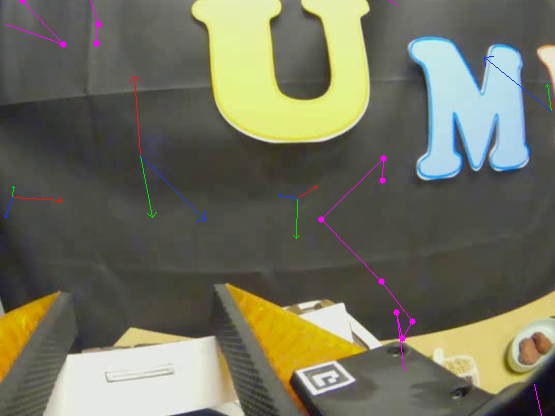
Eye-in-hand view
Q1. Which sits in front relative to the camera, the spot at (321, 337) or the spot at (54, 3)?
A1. the spot at (321, 337)

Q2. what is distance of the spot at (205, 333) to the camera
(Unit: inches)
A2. 27 inches

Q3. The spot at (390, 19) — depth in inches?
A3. 22 inches

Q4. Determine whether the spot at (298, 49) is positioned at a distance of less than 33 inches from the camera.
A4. yes

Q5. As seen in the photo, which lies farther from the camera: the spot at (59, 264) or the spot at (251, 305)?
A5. the spot at (59, 264)

